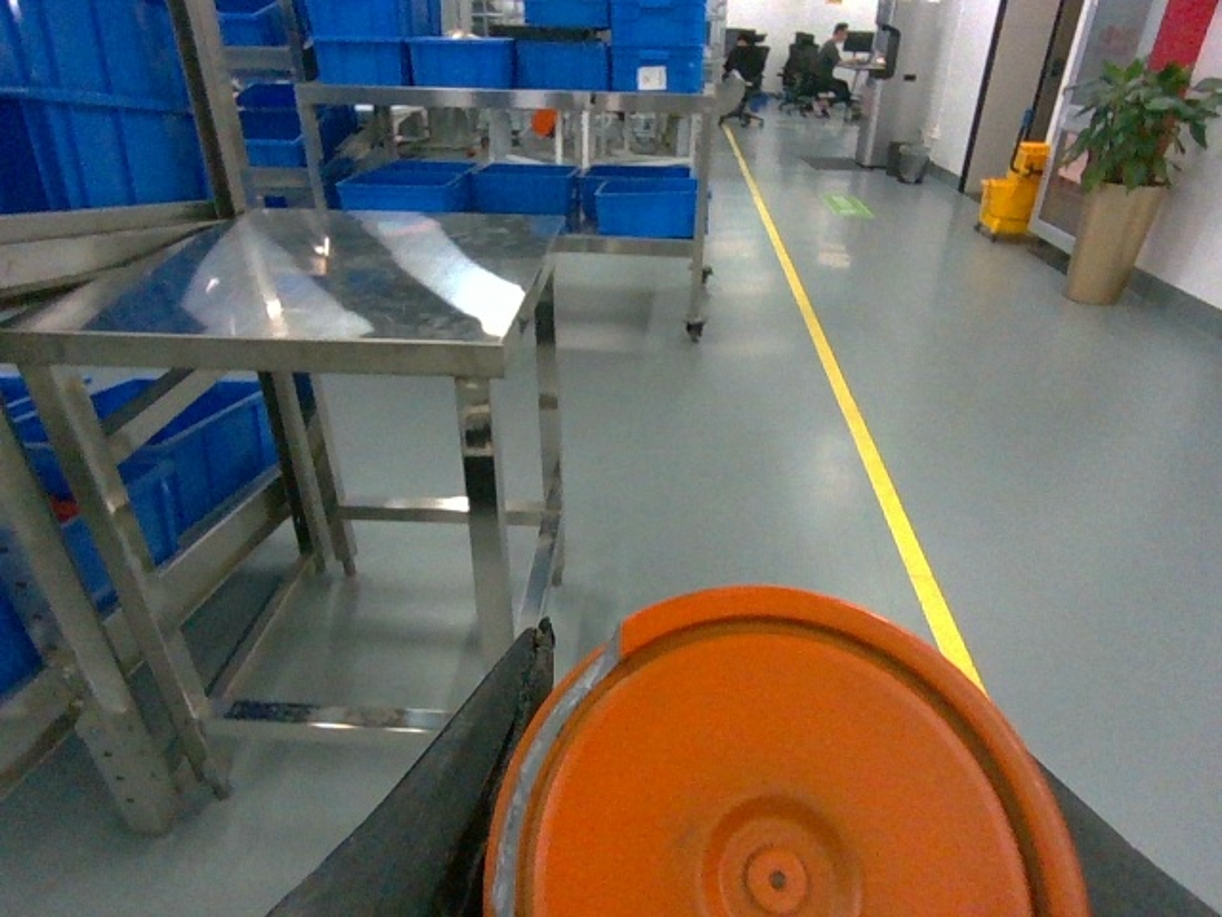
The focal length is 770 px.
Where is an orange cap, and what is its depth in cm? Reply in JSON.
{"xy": [785, 767], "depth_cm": 6.4}
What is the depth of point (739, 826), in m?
0.063
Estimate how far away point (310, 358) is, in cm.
80.9
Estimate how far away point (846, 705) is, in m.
0.066
